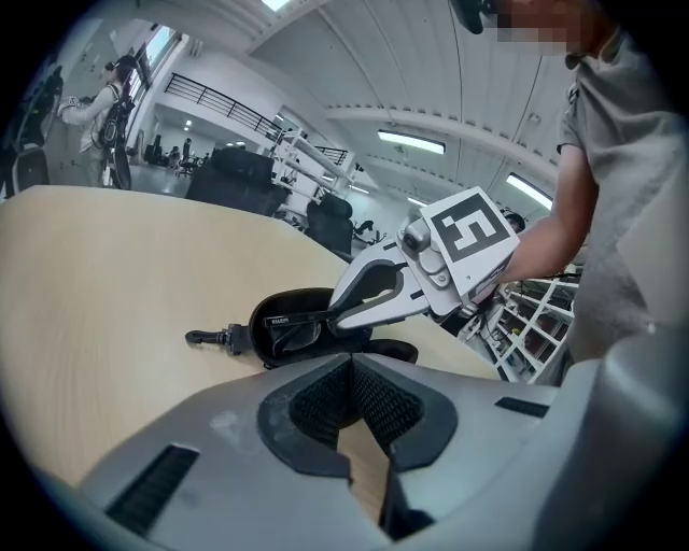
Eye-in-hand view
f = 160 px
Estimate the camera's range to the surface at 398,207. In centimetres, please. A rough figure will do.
Approximately 493 cm.
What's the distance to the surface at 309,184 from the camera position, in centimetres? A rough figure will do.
Approximately 504 cm.
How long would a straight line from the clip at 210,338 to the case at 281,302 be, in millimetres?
Approximately 73 mm.
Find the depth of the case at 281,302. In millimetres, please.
Approximately 153 mm.
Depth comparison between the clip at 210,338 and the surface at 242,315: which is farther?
The surface at 242,315.
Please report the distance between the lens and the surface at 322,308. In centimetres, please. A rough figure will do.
Approximately 19 cm.
